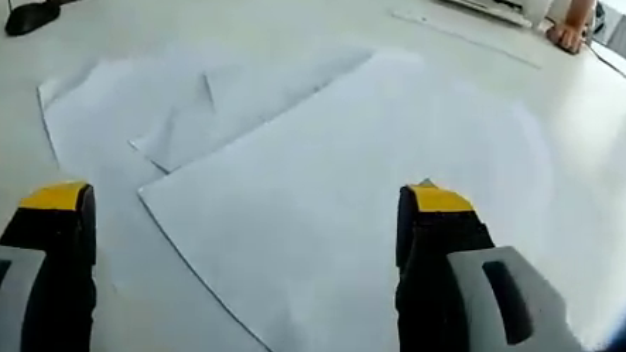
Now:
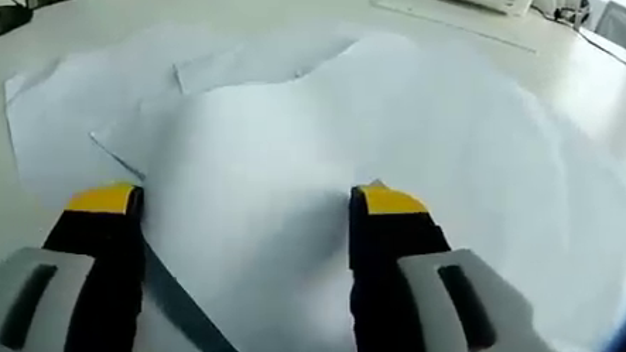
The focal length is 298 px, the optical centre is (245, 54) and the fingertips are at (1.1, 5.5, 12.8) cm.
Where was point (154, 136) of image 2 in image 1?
[189, 145]
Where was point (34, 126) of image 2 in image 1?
[73, 131]
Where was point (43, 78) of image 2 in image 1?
[77, 83]
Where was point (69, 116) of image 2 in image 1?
[107, 123]
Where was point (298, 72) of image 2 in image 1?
[319, 85]
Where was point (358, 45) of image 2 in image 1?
[374, 61]
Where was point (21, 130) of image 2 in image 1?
[60, 135]
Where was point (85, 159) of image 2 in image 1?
[127, 165]
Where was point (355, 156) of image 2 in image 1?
[366, 169]
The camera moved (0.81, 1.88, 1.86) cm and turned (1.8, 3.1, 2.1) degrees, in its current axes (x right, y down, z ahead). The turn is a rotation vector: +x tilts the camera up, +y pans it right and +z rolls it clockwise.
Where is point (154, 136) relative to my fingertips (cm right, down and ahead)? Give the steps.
In image 1: (189, 145)
Lens distortion: small
Without the rotation = (189, 145) rotated by (-1.8, -3.1, -2.1) degrees = (175, 159)
Parallax in y = 159 - 136 = 23 px
Pixels from centre = 159 - 54 = 105 px
Depth = (focal length * move down - pixels from centre * move ahead) / parallax = (298 * 1.88 - 105 * 1.86) / 23 = (560.24 - 195.3) / 23 = 364.94 / 23 = 15.9 cm
Right of the camera: about -5.1 cm
Down from the camera: about 4.6 cm
From the fingertips = (right, down, depth) - fingertips = (-5.1, 4.6, 15.9) - (1.1, 5.5, 12.8) = (-6.2, -0.9, 3.1) cm
Between the fingers? no
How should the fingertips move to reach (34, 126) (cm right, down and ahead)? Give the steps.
In image 1: (73, 131)
Lens distortion: large, but it mostly cancels out here
Without the rotation = (73, 131) rotated by (-1.8, -3.1, -2.1) degrees = (52, 151)
Parallax in y = 151 - 126 = 25 px
Pixels from centre = 151 - 54 = 97 px
Depth = (focal length * move down - pixels from centre * move ahead) / parallax = (298 * 1.88 - 97 * 1.86) / 25 = (560.24 - 180.42) / 25 = 379.82 / 25 = 15.2 cm
Right of the camera: about -13.5 cm
Down from the camera: about 4.6 cm
From the fingertips = (right, down, depth) - fingertips = (-13.5, 4.6, 15.2) - (1.1, 5.5, 12.8) = (-14.6, -0.9, 2.4) cm
Between the fingers? no
